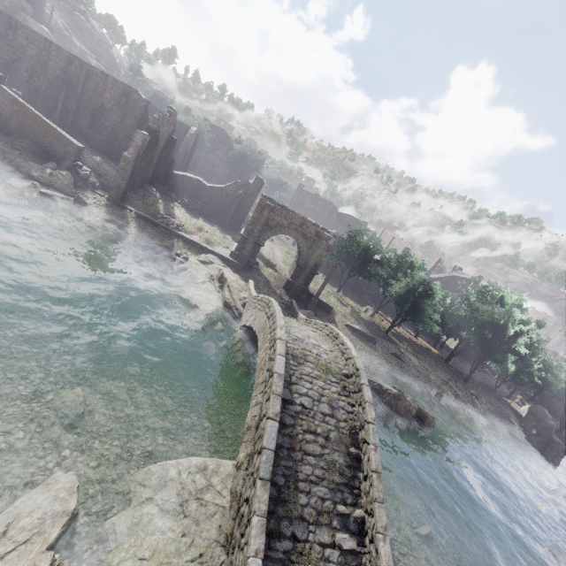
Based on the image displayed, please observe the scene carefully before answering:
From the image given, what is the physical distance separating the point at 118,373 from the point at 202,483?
5942mm

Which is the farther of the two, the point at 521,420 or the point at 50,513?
the point at 521,420

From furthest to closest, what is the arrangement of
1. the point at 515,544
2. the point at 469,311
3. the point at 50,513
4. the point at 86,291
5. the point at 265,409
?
1. the point at 469,311
2. the point at 515,544
3. the point at 86,291
4. the point at 265,409
5. the point at 50,513

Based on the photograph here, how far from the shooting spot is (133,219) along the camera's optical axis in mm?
21984

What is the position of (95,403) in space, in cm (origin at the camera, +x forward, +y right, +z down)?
(975, -647, 416)

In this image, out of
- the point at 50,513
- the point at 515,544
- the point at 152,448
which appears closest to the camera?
the point at 50,513

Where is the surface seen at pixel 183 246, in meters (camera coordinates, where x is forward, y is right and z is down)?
(22.81, -8.02, -2.96)

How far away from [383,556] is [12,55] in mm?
43925

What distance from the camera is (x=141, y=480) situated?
8078mm

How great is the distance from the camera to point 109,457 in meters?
8.39

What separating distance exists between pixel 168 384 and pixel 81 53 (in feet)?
230

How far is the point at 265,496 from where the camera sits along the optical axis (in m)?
6.87

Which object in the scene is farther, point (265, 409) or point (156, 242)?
point (156, 242)

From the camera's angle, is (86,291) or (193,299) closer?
(86,291)

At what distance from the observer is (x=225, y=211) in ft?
112

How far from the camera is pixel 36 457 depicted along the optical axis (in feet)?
24.4

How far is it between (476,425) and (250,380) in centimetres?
2623

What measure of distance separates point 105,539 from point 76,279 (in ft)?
40.8

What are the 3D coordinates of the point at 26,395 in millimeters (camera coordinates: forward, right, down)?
(8781, -7972, 3499)

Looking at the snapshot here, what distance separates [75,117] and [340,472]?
3793 cm

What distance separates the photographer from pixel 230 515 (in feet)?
24.9

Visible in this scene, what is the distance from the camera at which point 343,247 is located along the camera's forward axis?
35062 millimetres

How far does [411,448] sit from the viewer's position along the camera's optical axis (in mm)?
18906
